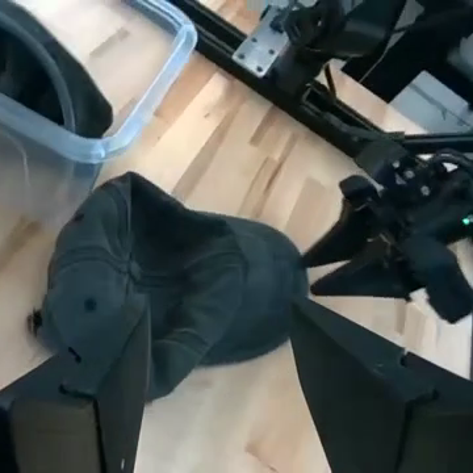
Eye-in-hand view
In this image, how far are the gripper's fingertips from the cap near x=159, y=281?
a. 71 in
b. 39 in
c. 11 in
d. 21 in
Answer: c.
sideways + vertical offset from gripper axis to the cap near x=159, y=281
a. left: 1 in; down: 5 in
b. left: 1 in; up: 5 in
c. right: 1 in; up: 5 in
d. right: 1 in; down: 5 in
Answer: a.
